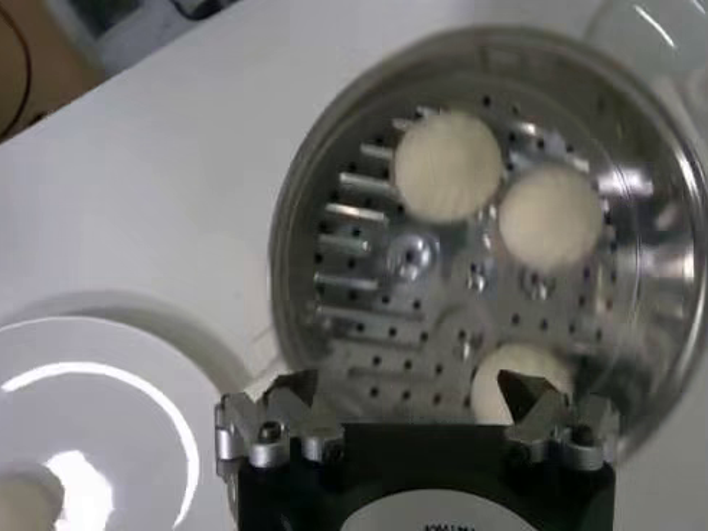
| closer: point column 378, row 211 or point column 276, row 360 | point column 378, row 211 |
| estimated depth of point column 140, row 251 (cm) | 48 |
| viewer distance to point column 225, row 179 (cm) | 48 |
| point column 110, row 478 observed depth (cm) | 48 |
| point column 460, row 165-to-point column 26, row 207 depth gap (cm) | 16 |
